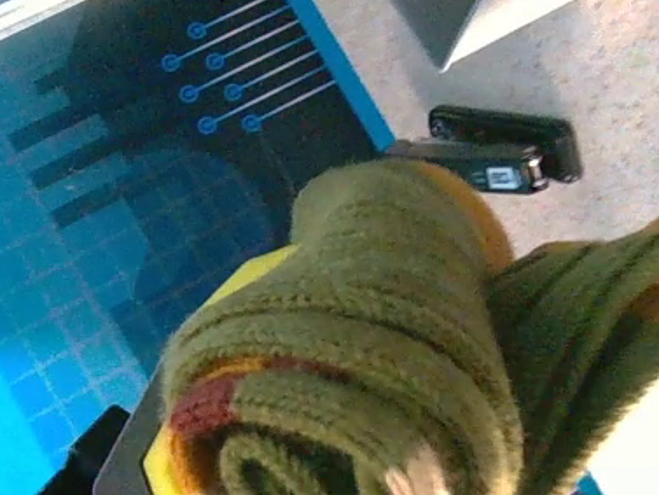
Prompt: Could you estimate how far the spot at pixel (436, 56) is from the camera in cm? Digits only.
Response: 31.9

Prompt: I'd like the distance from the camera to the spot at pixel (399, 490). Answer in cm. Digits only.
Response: 7.0

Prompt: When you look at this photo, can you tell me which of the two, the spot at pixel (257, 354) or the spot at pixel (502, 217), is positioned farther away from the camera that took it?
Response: spot at pixel (502, 217)

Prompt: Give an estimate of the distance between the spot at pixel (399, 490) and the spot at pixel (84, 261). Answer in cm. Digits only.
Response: 62.2

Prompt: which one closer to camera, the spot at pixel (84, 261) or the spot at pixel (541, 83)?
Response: spot at pixel (541, 83)

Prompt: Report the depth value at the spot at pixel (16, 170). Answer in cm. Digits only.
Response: 65.4

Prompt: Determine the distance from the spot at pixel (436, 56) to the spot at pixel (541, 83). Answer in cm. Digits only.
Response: 10.6

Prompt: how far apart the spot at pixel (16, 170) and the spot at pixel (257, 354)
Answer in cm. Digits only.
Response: 65.1

